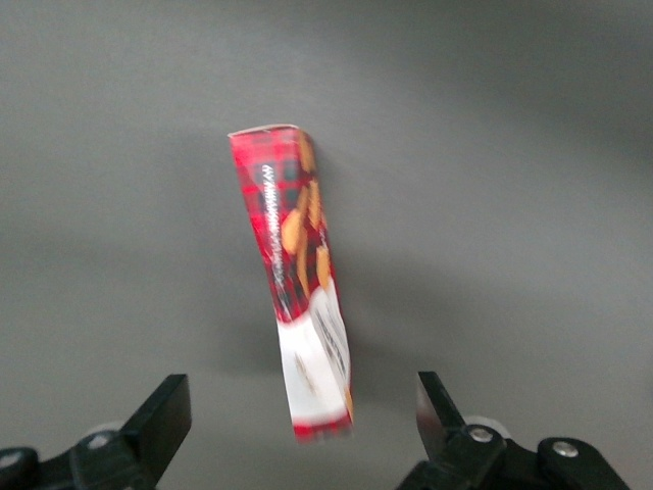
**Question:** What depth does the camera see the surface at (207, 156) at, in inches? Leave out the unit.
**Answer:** 13.3

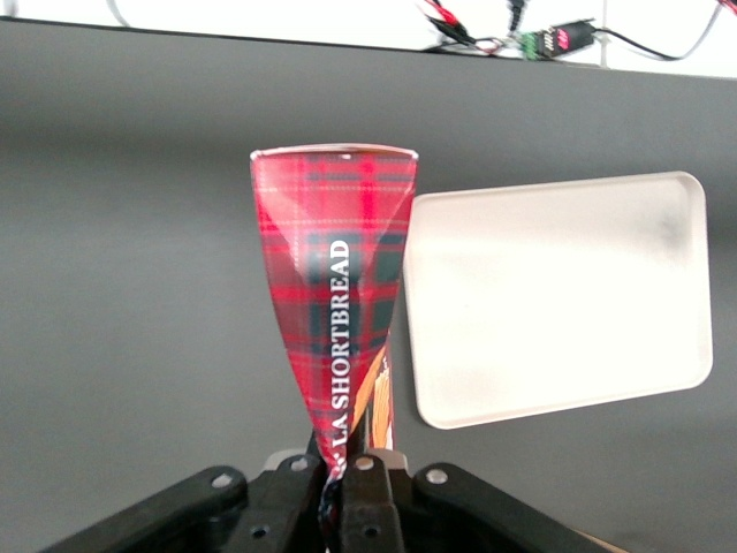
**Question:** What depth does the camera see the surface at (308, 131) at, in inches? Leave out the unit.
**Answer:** 18.7

